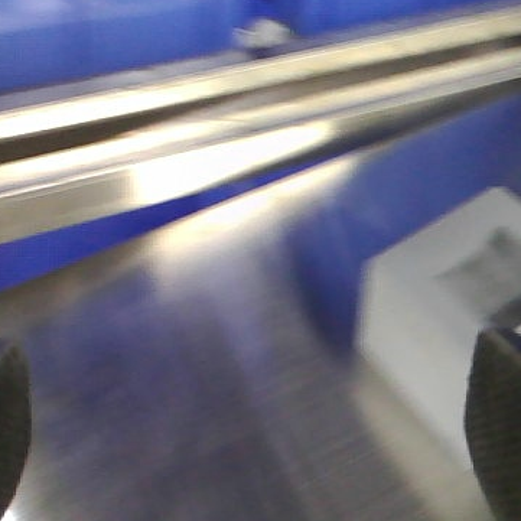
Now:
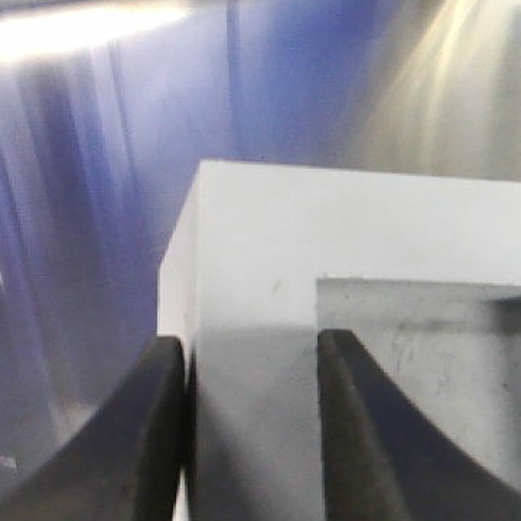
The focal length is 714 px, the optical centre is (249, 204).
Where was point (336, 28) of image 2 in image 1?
[519, 124]
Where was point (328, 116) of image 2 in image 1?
out of view
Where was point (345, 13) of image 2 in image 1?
out of view
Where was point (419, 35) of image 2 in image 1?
out of view
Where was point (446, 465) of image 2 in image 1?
on the gripper
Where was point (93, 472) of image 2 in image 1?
on the gripper
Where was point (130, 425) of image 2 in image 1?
on the gripper
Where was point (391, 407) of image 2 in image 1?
on the gripper
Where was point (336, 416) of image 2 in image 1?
on the gripper
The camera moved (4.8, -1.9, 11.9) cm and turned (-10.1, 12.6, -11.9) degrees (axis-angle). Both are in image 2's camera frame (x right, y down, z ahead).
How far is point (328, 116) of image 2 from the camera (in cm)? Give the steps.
Same point in image 1: out of view, so can't triangulate
Depth ~ 40.4 cm
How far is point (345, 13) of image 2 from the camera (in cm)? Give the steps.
Same point in image 1: out of view, so can't triangulate
Depth ~ 46.1 cm
